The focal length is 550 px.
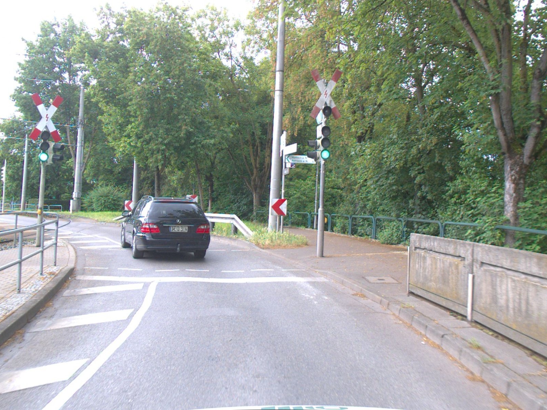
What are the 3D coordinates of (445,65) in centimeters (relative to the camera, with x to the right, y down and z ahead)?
(412, -319, 1315)

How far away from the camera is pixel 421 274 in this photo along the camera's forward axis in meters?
8.16

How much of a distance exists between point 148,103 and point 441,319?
2270cm

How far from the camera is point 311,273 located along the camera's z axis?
1136 cm

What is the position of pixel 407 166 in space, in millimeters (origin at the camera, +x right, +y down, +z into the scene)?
(4385, -1187, 18035)

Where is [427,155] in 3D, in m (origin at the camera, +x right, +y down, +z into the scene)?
(4.56, -1.39, 16.36)

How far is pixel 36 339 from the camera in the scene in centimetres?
608

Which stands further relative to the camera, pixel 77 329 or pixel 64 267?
pixel 64 267

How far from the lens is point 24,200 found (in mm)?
56710

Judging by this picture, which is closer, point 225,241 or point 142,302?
point 142,302

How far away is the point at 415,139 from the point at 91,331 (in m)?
11.8

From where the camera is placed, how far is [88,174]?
57020 mm

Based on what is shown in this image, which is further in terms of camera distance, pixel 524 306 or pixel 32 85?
pixel 32 85

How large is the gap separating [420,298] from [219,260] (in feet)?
21.1

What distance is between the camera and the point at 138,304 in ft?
26.6

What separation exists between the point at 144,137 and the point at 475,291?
24.0 meters

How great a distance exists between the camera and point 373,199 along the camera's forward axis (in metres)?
21.1

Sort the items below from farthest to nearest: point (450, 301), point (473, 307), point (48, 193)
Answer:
point (48, 193), point (450, 301), point (473, 307)

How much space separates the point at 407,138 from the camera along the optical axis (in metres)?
16.9

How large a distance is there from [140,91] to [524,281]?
80.1ft

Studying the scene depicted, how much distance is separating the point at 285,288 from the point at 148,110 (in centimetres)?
1918

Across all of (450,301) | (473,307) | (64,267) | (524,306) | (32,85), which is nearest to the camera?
(524,306)

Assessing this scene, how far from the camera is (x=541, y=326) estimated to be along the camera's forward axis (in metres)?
4.96
